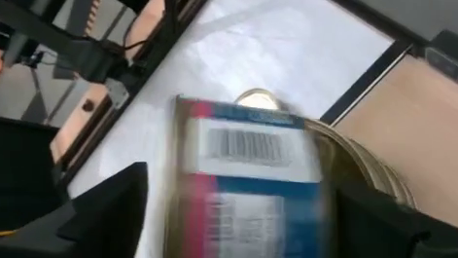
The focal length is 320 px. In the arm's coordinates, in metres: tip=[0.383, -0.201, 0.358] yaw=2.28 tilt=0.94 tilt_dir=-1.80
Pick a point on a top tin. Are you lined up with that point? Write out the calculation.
Top tin: at (249, 190)
Spot straight below the gripper: (227, 180)
Gap right in the image: about 0.020 m
Gap up in the image: about -0.007 m
Image right, in the arm's axes = (cos(yaw), sin(yaw)) = (cos(2.28), sin(2.28)) = (-0.651, 0.759)
Image up, in the arm's axes = (-sin(yaw), cos(yaw)) = (-0.759, -0.651)
Move = gap right * image right + gap up * image up = 0.020 * (-0.651, 0.759) + (-0.007) * (-0.759, -0.651) = (-0.008, 0.020) m
Goal = tip + move = (0.383, -0.201) + (-0.008, 0.020) = (0.375, -0.181) m
Distance to move = sqrt((-0.008)^2 + 0.020^2) = 0.022 m
Lined up (within 0.02 m)? 0.022 >= 0.02, so no
